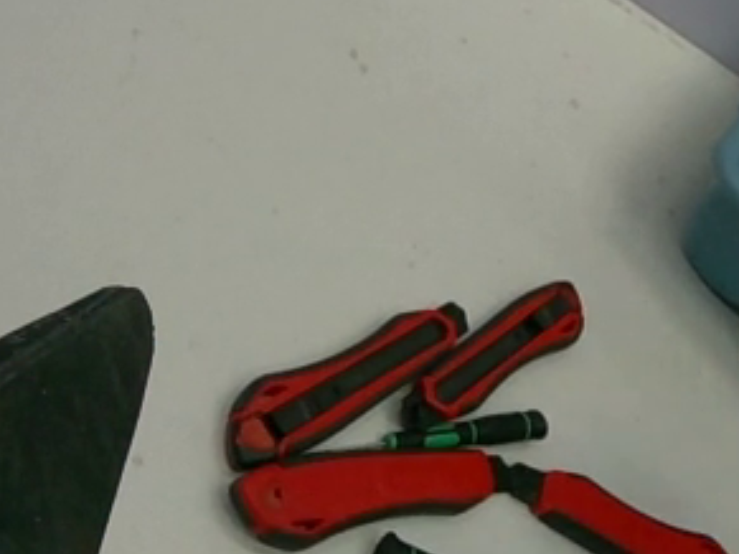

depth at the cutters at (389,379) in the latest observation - 49.7cm.
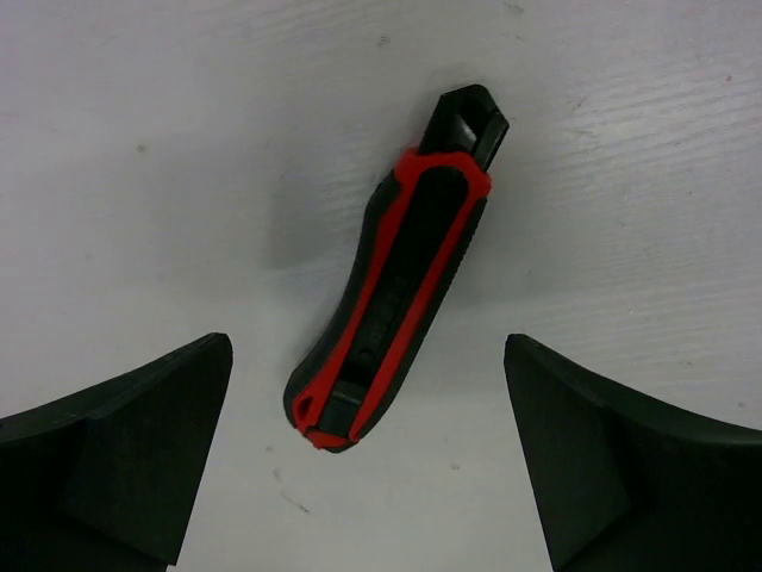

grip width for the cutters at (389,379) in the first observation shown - 3.2cm.
